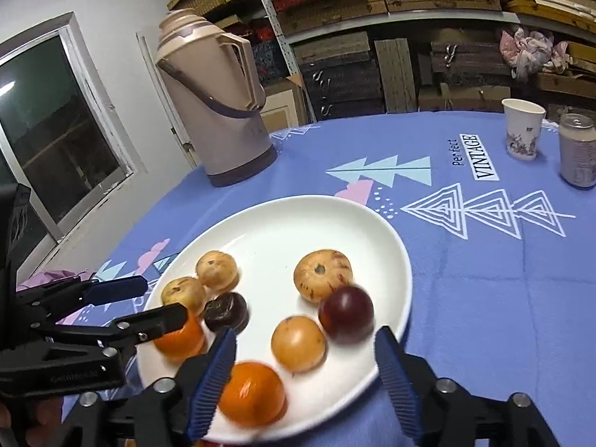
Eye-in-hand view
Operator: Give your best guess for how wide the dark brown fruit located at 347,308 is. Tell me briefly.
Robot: Maybe 3.7 centimetres.
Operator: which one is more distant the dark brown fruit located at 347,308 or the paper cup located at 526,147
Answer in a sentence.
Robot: It's the paper cup.
